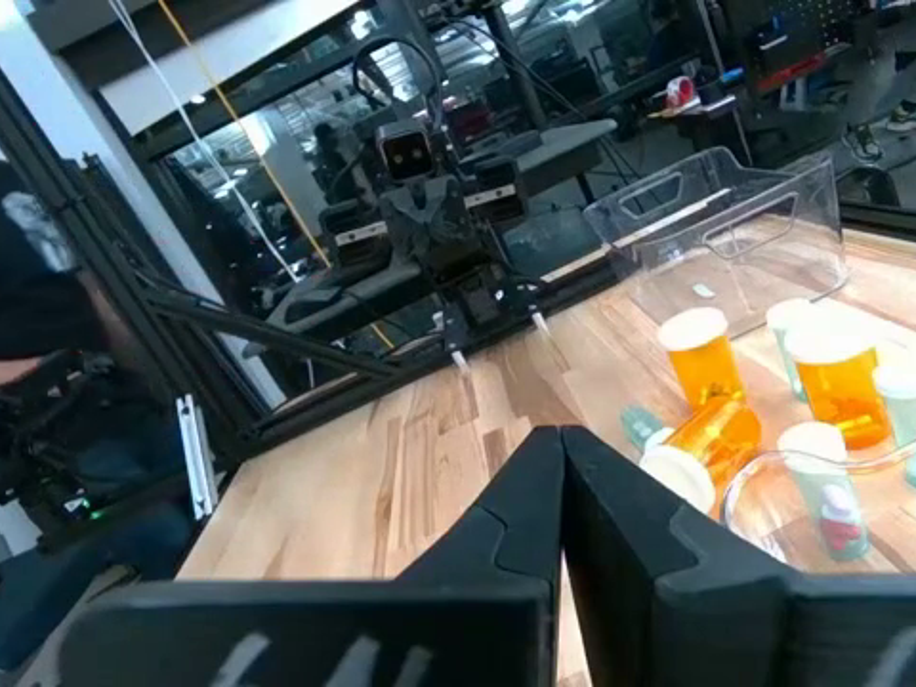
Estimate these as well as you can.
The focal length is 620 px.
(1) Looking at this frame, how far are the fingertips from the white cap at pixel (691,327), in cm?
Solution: 31.5 centimetres.
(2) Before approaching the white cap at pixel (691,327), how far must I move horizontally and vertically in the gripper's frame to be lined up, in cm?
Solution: Right 11.0 centimetres / down 7.6 centimetres.
